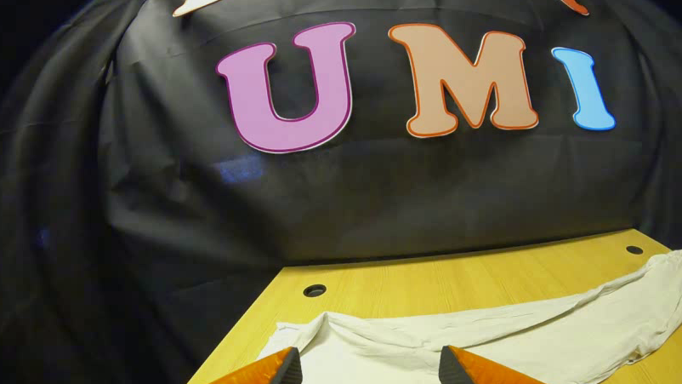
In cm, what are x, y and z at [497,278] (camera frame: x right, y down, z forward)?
(31.5, 19.0, 45.8)

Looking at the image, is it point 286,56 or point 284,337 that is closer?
point 284,337

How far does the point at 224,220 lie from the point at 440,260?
0.53 meters

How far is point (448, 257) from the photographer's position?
59.4 cm

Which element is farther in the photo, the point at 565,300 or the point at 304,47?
the point at 304,47

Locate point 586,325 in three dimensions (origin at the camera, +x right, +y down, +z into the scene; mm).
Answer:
(376, 213, 237)

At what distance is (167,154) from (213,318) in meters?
0.52

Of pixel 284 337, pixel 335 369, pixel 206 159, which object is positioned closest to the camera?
pixel 335 369

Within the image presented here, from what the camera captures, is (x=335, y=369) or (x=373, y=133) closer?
(x=335, y=369)

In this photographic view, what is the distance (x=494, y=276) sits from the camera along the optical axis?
1.539 ft

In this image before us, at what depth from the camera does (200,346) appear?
66.0 centimetres

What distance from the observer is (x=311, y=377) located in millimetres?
278

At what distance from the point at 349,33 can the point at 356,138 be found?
26.2 centimetres

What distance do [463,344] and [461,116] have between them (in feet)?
1.57

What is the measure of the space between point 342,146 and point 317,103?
0.374 feet

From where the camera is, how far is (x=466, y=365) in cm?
9.3

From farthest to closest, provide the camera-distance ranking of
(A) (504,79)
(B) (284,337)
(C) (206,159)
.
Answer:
(C) (206,159) → (A) (504,79) → (B) (284,337)

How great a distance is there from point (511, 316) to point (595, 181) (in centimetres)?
50.0

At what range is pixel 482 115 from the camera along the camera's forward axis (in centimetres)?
50.1

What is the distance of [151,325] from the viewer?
1.981 feet

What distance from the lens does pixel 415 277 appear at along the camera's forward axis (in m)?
0.53

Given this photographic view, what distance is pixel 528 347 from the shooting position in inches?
9.63

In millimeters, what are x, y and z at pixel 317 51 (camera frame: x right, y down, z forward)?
(-55, -329, 490)
